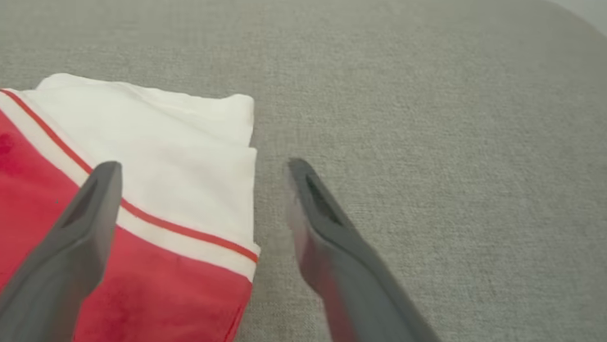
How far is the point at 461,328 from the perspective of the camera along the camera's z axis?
0.188 meters

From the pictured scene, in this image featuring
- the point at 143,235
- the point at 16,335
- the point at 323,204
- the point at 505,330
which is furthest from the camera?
the point at 505,330

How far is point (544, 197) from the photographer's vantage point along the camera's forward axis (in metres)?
0.247

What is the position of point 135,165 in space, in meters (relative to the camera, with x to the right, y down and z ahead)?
(-0.084, -0.003, 0.192)

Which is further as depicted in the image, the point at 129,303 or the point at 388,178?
the point at 388,178

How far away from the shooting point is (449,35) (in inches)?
13.94

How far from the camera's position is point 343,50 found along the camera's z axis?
1.013 ft

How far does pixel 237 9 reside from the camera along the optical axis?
0.334m

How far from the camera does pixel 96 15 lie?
295 mm

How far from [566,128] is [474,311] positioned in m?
0.163

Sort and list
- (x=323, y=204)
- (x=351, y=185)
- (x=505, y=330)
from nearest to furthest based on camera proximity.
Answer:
(x=323, y=204), (x=505, y=330), (x=351, y=185)

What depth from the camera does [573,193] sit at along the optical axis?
0.834 ft

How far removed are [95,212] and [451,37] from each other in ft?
1.101

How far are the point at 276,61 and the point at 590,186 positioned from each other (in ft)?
0.652

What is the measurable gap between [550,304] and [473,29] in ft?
0.810

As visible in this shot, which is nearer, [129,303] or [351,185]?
[129,303]

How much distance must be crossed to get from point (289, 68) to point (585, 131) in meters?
0.194

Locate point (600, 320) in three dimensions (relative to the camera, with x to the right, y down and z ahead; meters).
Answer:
(0.130, 0.066, 0.206)

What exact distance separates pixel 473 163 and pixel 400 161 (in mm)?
42

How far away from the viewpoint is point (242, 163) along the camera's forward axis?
0.210m

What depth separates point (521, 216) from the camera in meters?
0.234

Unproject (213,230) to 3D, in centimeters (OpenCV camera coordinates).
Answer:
(-4.1, 2.7, 18.1)

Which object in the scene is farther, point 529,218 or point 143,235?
point 529,218
